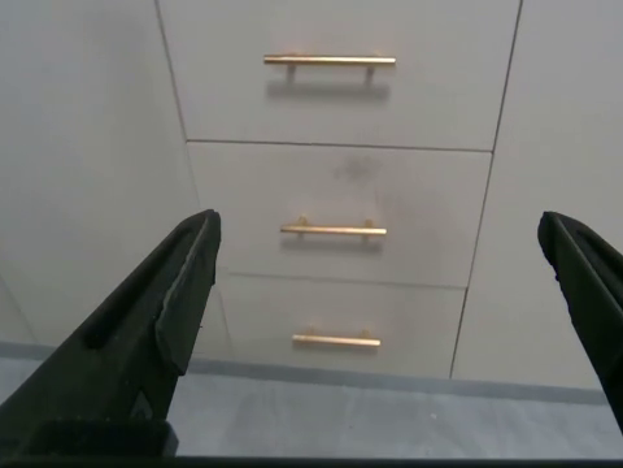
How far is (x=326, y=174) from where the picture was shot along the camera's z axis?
592mm

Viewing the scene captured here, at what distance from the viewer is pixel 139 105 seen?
0.571 m

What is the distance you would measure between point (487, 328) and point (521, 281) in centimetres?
11.7

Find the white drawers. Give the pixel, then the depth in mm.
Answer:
(326,182), 598 mm

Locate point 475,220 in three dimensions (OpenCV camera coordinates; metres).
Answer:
(0.242, -0.020, 0.601)

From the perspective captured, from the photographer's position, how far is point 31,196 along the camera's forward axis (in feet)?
2.309

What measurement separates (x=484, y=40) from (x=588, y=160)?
0.219 meters

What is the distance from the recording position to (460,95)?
0.506m

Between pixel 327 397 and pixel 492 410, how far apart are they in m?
0.346

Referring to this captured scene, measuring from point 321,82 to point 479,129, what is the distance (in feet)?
0.691

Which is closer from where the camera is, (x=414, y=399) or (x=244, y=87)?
(x=244, y=87)

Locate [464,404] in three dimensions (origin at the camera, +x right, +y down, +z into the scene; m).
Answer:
(0.320, 0.359, 0.858)

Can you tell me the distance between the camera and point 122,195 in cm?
66.7

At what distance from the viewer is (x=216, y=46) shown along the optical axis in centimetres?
51.1

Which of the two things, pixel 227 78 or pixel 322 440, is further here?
pixel 322 440

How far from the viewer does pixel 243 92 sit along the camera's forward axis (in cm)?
54.0

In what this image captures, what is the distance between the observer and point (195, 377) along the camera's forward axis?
94.0cm
